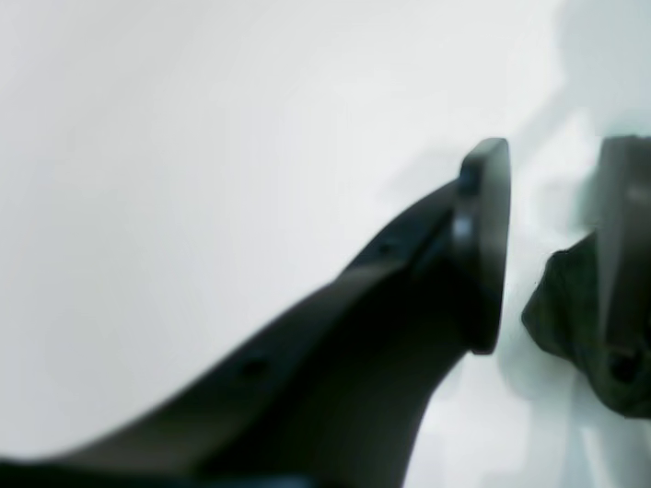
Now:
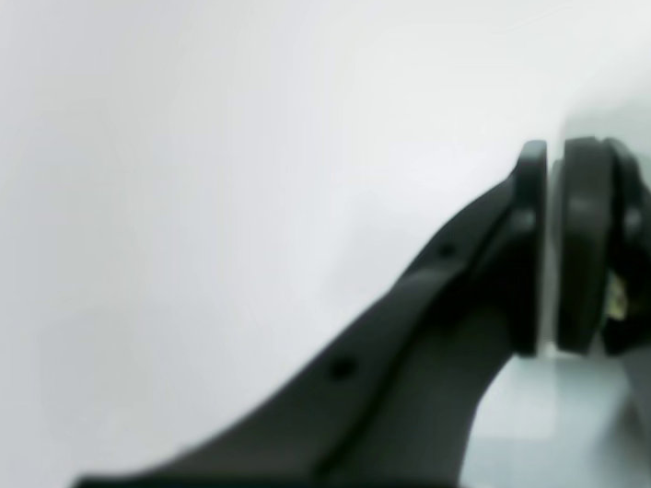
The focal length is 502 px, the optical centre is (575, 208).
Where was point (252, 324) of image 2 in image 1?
hidden
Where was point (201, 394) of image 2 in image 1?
hidden
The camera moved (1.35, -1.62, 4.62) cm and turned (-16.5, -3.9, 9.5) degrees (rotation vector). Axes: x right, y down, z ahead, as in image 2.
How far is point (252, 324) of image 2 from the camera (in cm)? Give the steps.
Match in image 1: hidden, so can't triangulate
Depth ≈ 13.6 cm
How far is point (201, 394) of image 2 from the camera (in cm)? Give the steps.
Match in image 1: hidden, so can't triangulate
Depth ≈ 14.1 cm
